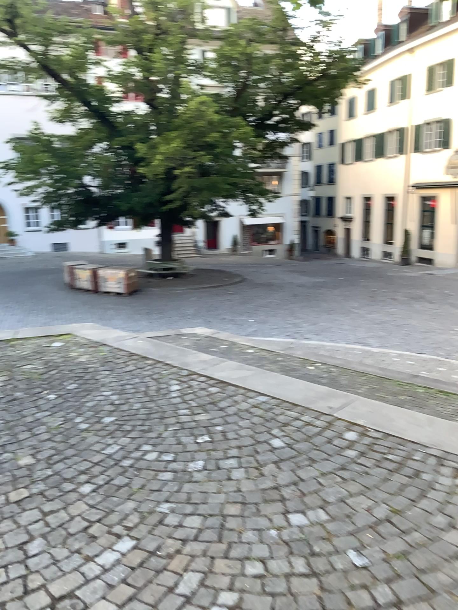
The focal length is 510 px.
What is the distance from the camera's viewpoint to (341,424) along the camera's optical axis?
2826 mm

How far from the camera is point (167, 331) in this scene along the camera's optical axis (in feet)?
16.1

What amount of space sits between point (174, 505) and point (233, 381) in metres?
1.38

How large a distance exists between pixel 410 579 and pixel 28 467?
1795 mm

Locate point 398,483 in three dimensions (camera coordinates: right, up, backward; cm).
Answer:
(75, -82, -224)

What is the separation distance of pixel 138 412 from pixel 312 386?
1.15m

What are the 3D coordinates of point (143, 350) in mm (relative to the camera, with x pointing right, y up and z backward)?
(-710, -435, -4234)

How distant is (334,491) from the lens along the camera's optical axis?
2.20 m

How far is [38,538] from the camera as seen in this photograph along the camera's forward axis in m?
1.97

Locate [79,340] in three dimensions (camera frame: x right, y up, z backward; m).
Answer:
(-1.36, -0.39, -4.63)

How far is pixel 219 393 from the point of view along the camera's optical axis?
3322mm

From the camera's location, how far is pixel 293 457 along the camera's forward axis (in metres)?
2.50

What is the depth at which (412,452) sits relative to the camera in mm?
2502

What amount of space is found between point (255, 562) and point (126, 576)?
446mm

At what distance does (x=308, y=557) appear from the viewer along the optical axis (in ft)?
5.87

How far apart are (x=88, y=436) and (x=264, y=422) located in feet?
3.24

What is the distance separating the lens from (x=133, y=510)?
2.12m

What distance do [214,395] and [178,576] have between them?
159cm
